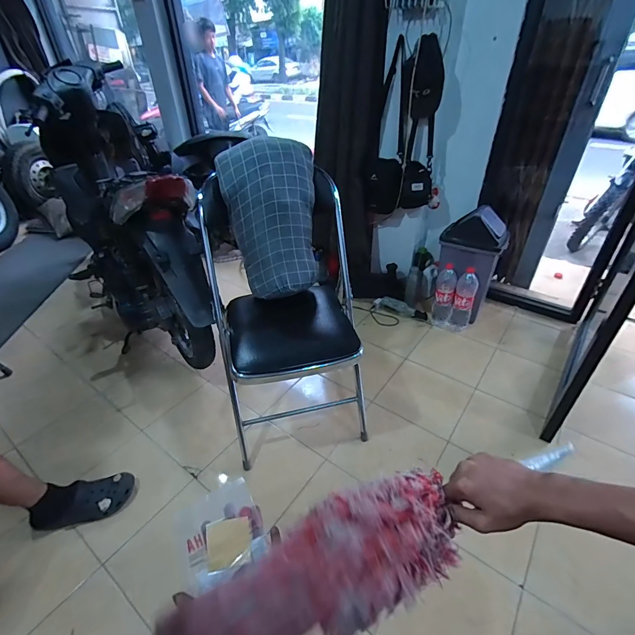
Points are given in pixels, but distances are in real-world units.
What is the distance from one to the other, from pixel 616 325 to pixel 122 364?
1.70m

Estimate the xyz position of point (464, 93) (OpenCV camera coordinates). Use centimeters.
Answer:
(59.8, -91.2, 145.8)

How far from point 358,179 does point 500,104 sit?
2.034 ft

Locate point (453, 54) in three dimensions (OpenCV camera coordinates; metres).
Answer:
(0.529, -1.024, 1.390)

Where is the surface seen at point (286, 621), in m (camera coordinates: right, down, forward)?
(-0.030, 0.295, 0.347)

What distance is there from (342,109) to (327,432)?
129.7cm

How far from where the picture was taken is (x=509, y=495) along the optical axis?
0.40m

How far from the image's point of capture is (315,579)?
35.2 centimetres

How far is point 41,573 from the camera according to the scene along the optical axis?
89.9cm

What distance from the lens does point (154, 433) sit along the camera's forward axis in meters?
1.23

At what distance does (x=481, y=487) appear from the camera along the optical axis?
0.41 meters

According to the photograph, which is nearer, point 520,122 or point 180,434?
point 180,434

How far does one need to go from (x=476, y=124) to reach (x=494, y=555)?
5.081ft

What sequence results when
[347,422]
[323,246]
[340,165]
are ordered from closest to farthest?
[347,422], [340,165], [323,246]

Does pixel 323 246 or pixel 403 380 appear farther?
pixel 323 246

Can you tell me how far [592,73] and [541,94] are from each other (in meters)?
0.19

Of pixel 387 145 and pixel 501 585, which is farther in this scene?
pixel 387 145

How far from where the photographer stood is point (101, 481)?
1.02 meters

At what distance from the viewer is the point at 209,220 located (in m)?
2.23

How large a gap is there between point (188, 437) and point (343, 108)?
4.672 feet

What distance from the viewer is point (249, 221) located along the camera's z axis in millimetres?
1012

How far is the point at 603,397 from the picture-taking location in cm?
139.8

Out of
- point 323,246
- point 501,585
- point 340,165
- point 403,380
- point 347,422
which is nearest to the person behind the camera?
point 501,585
